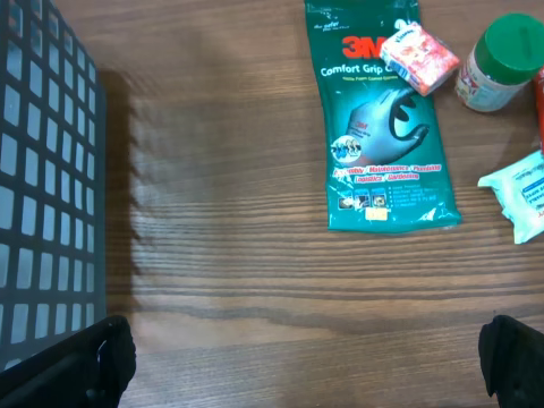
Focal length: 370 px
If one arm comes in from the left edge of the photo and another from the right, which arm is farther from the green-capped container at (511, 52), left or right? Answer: Left
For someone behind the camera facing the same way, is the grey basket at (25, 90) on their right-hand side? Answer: No
